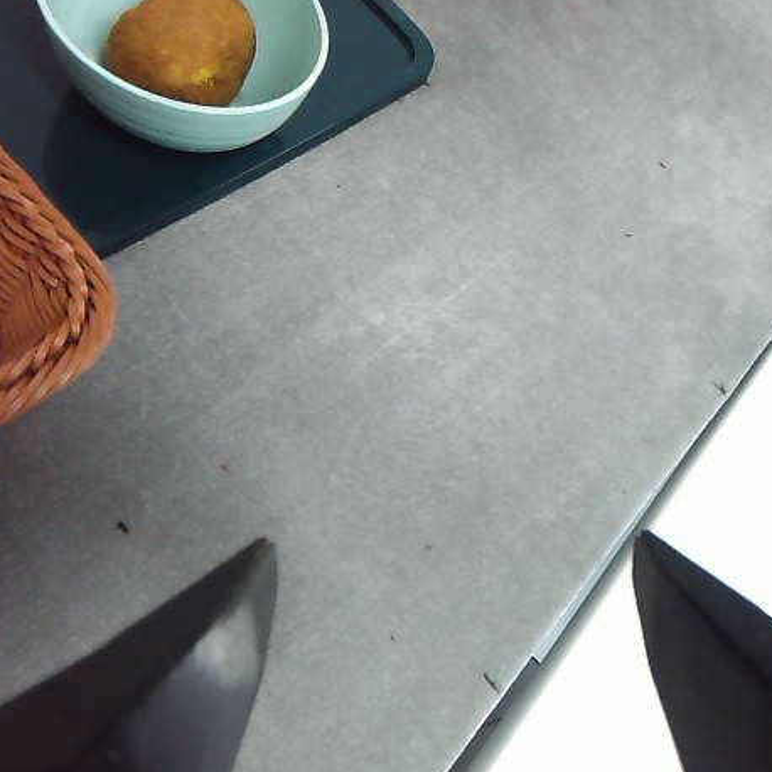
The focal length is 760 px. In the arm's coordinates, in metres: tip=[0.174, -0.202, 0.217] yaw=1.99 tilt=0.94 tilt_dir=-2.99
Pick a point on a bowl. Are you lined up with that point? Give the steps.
Bowl: pixel (302, 61)
Spot straight below the gripper: (282, 711)
Error right in the image ≈ -0.030 m (measured in the arm's xy plane; from this camera angle, the point appears right of the landing spot)
Error up in the image ≈ 0.274 m
Image right, in the arm's axes = (cos(yaw), sin(yaw)) = (cos(1.99), sin(1.99)) = (-0.407, 0.913)
Image up, in the arm's axes = (-sin(yaw), cos(yaw)) = (-0.913, -0.407)
Move = error right × image right + error up × image up = -0.030 × (-0.407, 0.913) + 0.274 × (-0.913, -0.407) = (-0.238, -0.139) m
New position = tip + move = (0.174, -0.202) + (-0.238, -0.139) = (-0.064, -0.341) m
Distance to move = √((-0.238)² + (-0.139)²) = 0.276 m
Lined up (within 0.02 m)? 0.276 ≥ 0.02, so no
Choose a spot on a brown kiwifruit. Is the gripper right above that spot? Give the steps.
Brown kiwifruit: pixel (182, 37)
Spot straight below the gripper: (282, 711)
Error right in the image ≈ -0.081 m
Error up in the image ≈ 0.257 m
Image right, in the arm's axes = (cos(yaw), sin(yaw)) = (cos(1.99), sin(1.99)) = (-0.407, 0.913)
Image up, in the arm's axes = (-sin(yaw), cos(yaw)) = (-0.913, -0.407)
Move = error right × image right + error up × image up = -0.081 × (-0.407, 0.913) + 0.257 × (-0.913, -0.407) = (-0.202, -0.179) m
New position = tip + move = (0.174, -0.202) + (-0.202, -0.179) = (-0.028, -0.381) m
Distance to move = √((-0.202)² + (-0.179)²) = 0.270 m
Lined up (within 0.02 m)? 0.270 ≥ 0.02, so no
